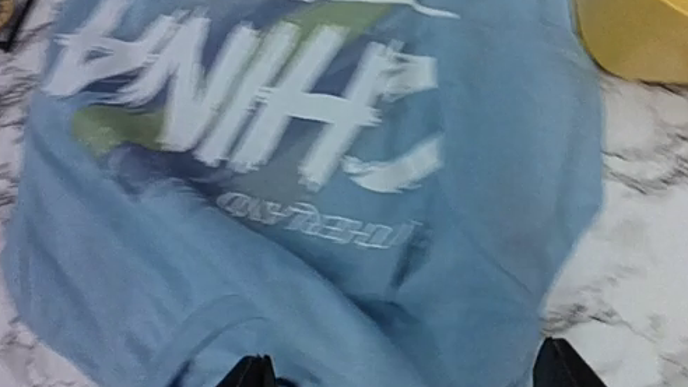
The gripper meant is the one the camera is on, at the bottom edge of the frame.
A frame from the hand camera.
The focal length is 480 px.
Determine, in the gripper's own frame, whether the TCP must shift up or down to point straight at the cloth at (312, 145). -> Down
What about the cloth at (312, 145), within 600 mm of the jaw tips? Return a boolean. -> True
